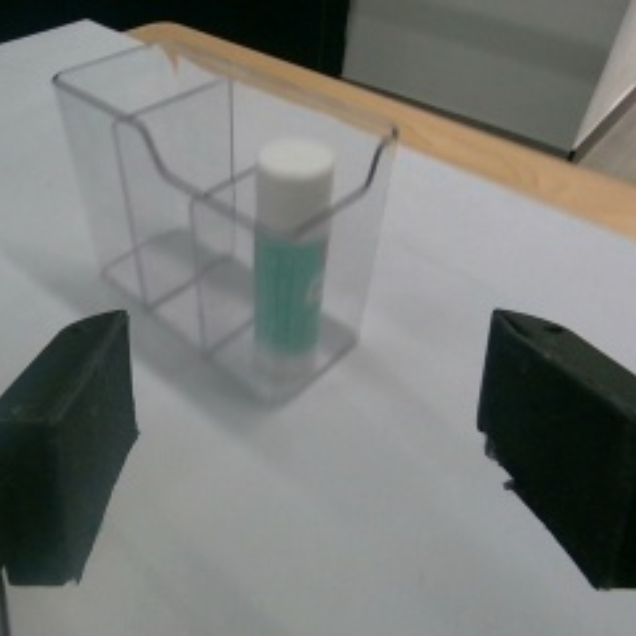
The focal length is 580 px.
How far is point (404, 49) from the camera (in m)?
1.711
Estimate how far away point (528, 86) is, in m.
1.578
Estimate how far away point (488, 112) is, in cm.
167.8
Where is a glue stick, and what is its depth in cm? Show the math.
Position in the image: (292, 160)
Endpoints: (288, 372), (296, 139)
Span in pixels = √((296 - 288)² + (372 - 139)²) = 233 px
Real span ≈ 9.3 cm
Distance = focal length × real span / span in pixels = 580 × 9.3 / 233 = 23.2 cm
